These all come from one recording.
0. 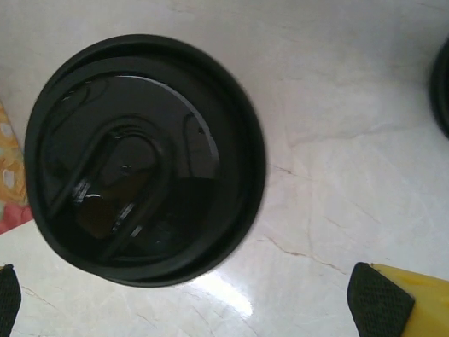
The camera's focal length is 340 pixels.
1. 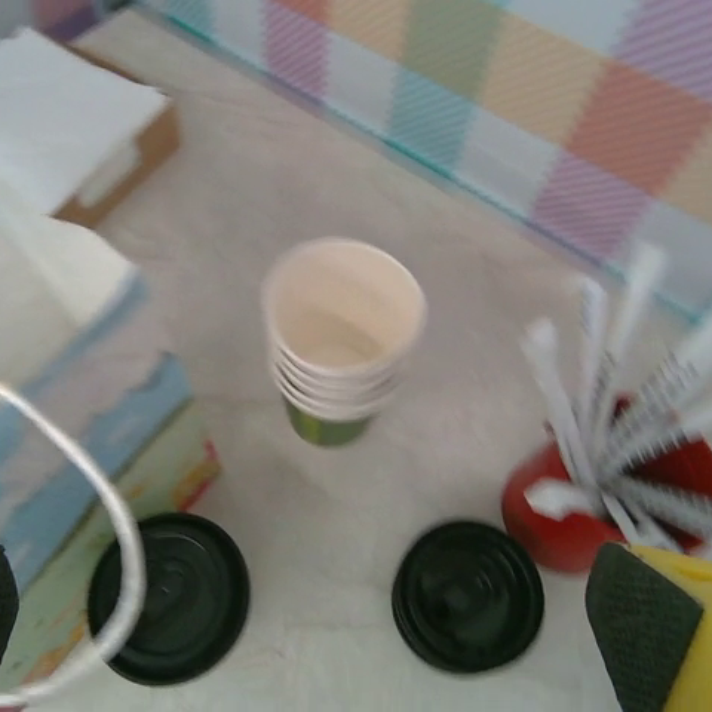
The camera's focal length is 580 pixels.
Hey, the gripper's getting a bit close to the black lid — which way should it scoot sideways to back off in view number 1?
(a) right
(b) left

b

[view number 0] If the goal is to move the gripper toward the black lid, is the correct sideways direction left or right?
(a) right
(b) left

b

